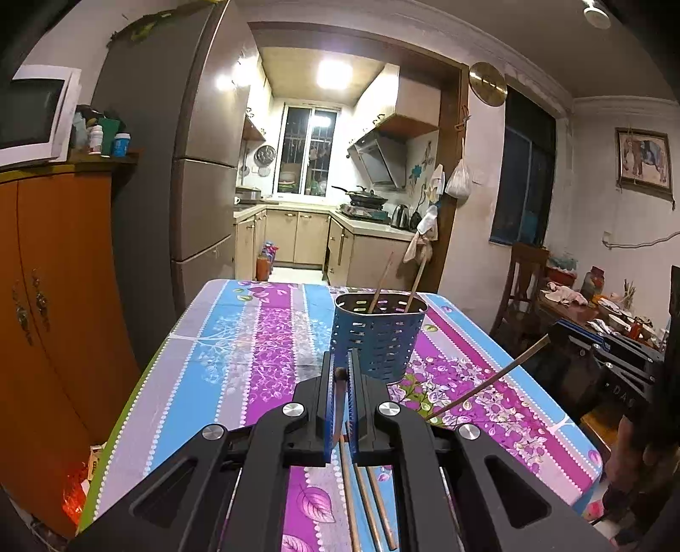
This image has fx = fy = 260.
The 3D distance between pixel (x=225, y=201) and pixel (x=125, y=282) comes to 59.0 cm.
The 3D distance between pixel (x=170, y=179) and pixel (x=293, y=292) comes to 57.0 cm.
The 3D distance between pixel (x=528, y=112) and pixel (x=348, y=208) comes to 199.1 cm.
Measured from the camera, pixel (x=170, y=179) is 67.6 cm away.
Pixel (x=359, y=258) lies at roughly 185.9 cm from the camera.
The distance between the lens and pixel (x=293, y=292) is 74.0 cm.
